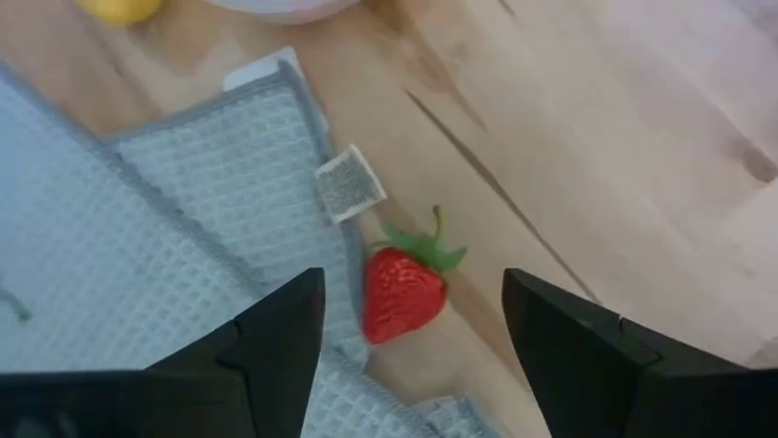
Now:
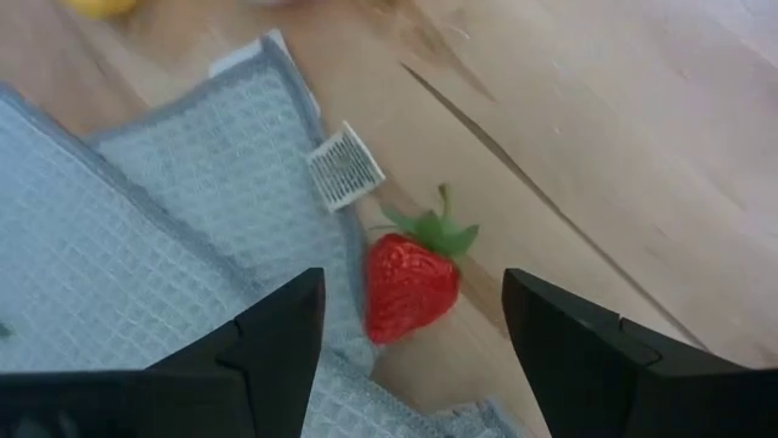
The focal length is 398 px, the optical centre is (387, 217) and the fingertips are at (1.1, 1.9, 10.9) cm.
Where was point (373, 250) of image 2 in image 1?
[373, 262]
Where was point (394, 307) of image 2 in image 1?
[389, 313]
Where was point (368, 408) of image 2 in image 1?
[361, 398]
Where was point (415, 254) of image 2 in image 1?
[410, 270]
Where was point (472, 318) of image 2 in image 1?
[456, 324]
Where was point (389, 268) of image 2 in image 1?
[387, 280]
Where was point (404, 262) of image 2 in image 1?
[400, 276]
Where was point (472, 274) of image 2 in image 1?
[458, 286]
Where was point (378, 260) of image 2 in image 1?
[377, 272]
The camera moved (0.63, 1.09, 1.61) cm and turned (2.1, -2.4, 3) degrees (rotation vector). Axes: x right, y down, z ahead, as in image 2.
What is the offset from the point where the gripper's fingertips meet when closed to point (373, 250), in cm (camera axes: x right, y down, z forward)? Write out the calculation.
Match in image 1: (373, 262)
Lens distortion: small
With the camera's turn undone = (373, 262) rotated by (-2.1, 2.4, -3) degrees = (392, 277)
Shift in y = 277 - 250 = 27 px
Pixels from centre = 277 - 217 = 60 px
Depth = (focal length * move down - pixels from centre * move ahead) / shift = (398 * 1.09 - 60 * 1.61) / 27 = (433.82 - 96.6) / 27 = 337.22 / 27 = 12.5 cm
Right of the camera = (x - centre x) * depth / focal length = (373 - 387) * 12.5 / 398 = -0.4 cm
Down from the camera = (y - centre y) * depth / focal length = (250 - 217) * 12.5 / 398 = 1.0 cm
Offset = (right, down, depth) - fingertips = (-0.4, 1.0, 12.5) - (1.1, 1.9, 10.9) = (-1.5, -0.9, 1.6) cm
Would closing now pinch that exact spot? no
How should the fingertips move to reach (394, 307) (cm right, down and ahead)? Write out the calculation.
Match in image 1: (389, 313)
Lens distortion: small
With the camera's turn undone = (389, 313) rotated by (-2.1, 2.4, -3) degrees = (411, 328)
Shift in y = 328 - 307 = 21 px
Pixels from centre = 328 - 217 = 111 px
Depth = (focal length * move down - pixels from centre * move ahead) / shift = (398 * 1.09 - 111 * 1.61) / 21 = (433.82 - 178.71) / 21 = 255.11 / 21 = 12.1 cm
Right of the camera = (x - centre x) * depth / focal length = (394 - 387) * 12.1 / 398 = 0.2 cm
Down from the camera = (y - centre y) * depth / focal length = (307 - 217) * 12.1 / 398 = 2.7 cm
Offset = (right, down, depth) - fingertips = (0.2, 2.7, 12.1) - (1.1, 1.9, 10.9) = (-0.9, 0.8, 1.2) cm
Would closing now pinch that exact spot? maybe
